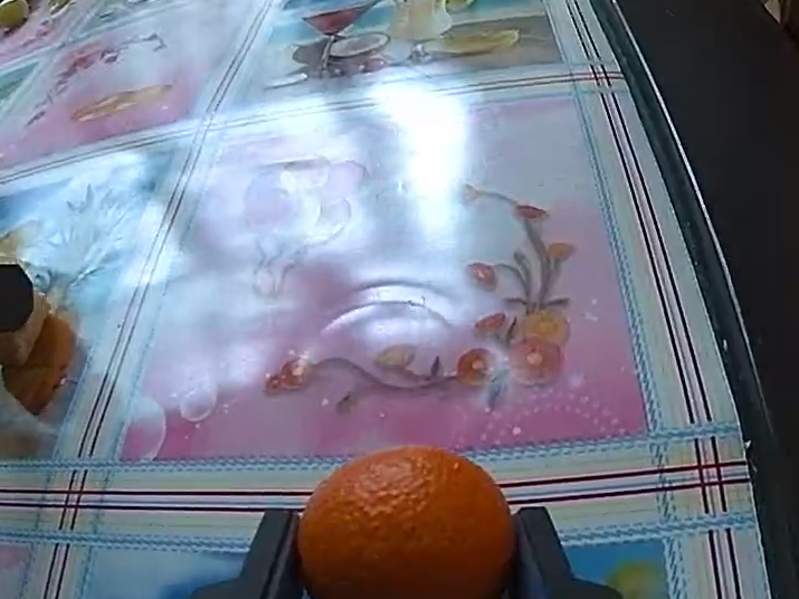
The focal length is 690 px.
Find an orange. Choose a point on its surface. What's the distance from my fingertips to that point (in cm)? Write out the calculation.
Where the fingertips would meet: pixel (407, 547), depth ≈ 12.9 cm
Orange: pixel (406, 536), depth ≈ 9.8 cm
Forward = object depth - fingertip depth = 9.8 - 12.9 = -3.1 cm
Right of the fingertips ≈ 0.0 cm
Down from the fingertips ≈ -1.0 cm
Distance = sqrt(forward^2 + right^2 + down^2) = sqrt((-3.1)^2 + 0.0^2 + (-1.0)^2) = 3.3 cm
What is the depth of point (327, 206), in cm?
19.5
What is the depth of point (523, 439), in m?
0.138
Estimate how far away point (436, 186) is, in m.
0.191
